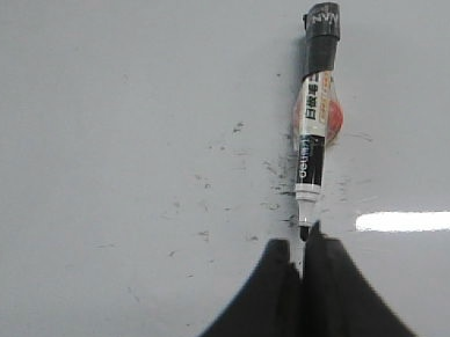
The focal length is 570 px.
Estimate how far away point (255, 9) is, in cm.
35.8
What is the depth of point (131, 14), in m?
0.360
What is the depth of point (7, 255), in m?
0.335
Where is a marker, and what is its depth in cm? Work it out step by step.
Pixel: (323, 19)
Edges: (298, 120), (327, 122)
Size in pixels = √((327 - 298)² + (122 - 120)²) = 29 px
True size ≈ 1.6 cm
Distance from the camera = focal length × true size / size in pixels = 570 × 1.6 / 29 = 31.4 cm
